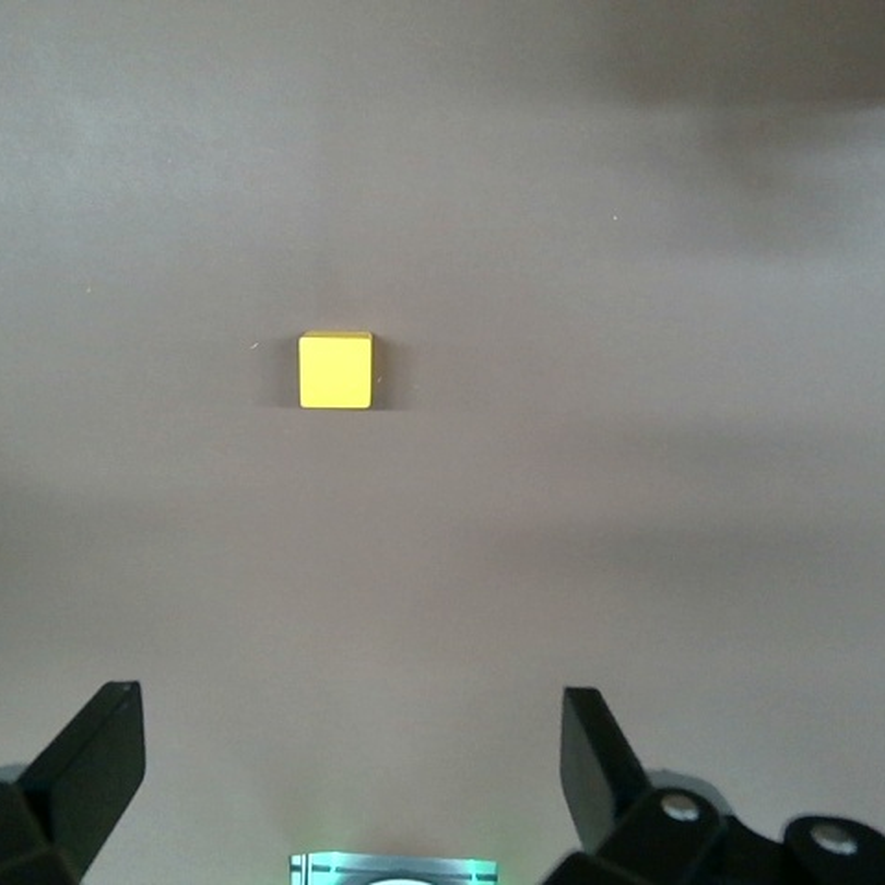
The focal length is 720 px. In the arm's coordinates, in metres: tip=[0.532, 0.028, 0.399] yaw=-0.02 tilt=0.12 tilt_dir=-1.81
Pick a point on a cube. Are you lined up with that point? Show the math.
Cube: at (338, 371)
Going straight down, the gripper lands at: (400, 404)
Error right in the picture ≈ -0.042 m
Error up in the picture ≈ 0.032 m
Picture right, in the arm's axes = (cos(yaw), sin(yaw)) = (cos(-0.02), sin(-0.02)) = (1.000, -0.020)
Picture up, in the arm's axes = (-sin(yaw), cos(yaw)) = (0.020, 1.000)
Move = error right * picture right + error up * picture up = -0.042 * (1.000, -0.020) + 0.032 * (0.020, 1.000) = (-0.041, 0.033) m
Goal = tip + move = (0.532, 0.028) + (-0.041, 0.033) = (0.491, 0.061) m
Distance to move = sqrt((-0.041)^2 + 0.033^2) = 0.053 m
Lined up (within 0.02 m)? 0.053 >= 0.02, so no
